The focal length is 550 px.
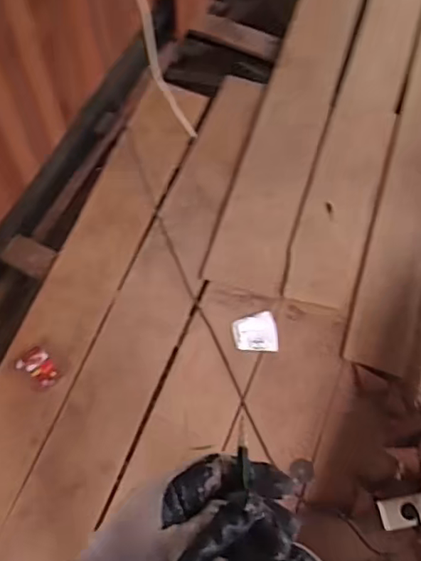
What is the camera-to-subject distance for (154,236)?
1.504 m

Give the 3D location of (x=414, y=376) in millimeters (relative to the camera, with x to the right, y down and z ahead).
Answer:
(499, 240, 1386)

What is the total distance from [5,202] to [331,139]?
37.55 inches

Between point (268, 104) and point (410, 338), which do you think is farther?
point (268, 104)

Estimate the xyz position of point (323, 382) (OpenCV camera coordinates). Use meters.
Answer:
(0.276, 0.255, 1.365)

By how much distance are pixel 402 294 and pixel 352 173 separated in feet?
1.288

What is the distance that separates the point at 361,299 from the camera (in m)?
1.462

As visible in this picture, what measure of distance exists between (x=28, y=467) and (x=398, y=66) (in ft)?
5.212

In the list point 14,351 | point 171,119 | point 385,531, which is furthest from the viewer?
point 171,119

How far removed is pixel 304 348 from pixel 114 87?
879 mm

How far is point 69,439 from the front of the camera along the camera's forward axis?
1.254 m

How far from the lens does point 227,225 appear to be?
1546 mm

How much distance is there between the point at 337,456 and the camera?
1294 millimetres

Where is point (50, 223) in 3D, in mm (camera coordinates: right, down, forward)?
(-472, -164, 1600)

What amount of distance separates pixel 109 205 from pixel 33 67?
1.297ft

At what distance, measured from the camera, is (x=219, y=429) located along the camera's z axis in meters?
1.303

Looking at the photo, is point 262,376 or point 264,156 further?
point 264,156

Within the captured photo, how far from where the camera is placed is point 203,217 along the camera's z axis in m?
1.547

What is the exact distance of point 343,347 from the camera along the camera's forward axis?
1410 mm

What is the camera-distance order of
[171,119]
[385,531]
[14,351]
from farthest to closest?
[171,119], [14,351], [385,531]

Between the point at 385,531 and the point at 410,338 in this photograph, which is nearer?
the point at 385,531

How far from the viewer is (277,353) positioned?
1.390m

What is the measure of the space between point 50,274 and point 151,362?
0.364 m
